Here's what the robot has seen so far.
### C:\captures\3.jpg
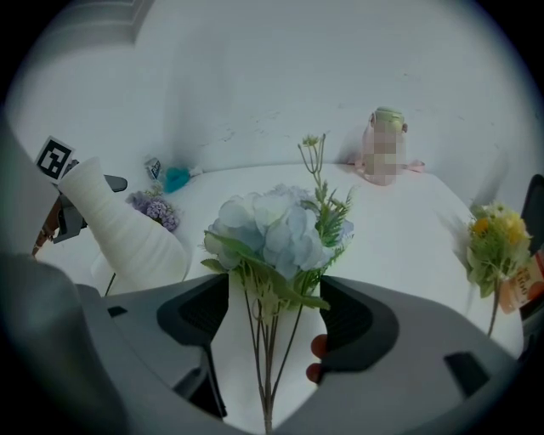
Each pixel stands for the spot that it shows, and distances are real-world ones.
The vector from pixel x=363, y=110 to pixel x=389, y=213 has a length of 310 millimetres.
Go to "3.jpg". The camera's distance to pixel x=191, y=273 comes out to 180 millimetres.
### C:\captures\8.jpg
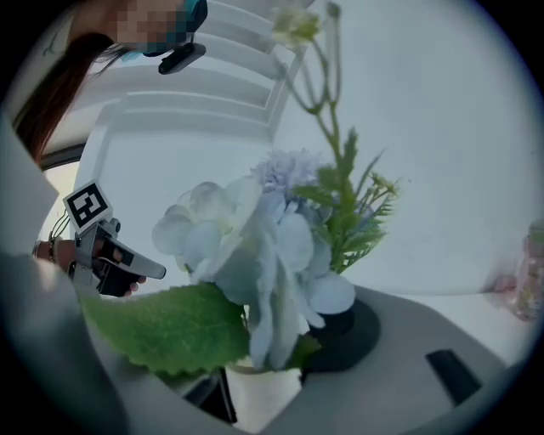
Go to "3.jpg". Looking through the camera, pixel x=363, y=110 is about 263 millimetres away.
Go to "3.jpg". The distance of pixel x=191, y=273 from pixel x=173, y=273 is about 29 millimetres.
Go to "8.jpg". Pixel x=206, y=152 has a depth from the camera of 556 millimetres.
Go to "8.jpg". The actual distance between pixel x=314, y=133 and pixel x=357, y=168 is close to 259 millimetres.
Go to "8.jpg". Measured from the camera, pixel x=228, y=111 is 663 millimetres away.
